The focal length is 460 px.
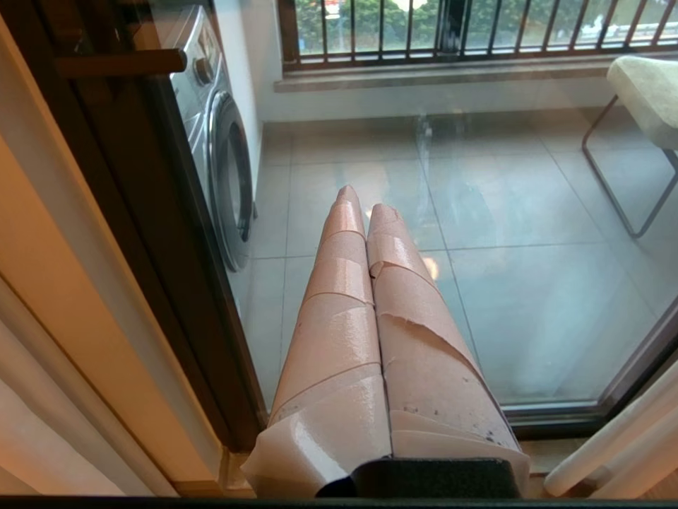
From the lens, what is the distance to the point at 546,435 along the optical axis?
0.96 metres

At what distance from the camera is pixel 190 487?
101.1 cm

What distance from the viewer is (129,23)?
1.765ft

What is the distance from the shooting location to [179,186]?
681mm

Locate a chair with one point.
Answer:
[677, 92]
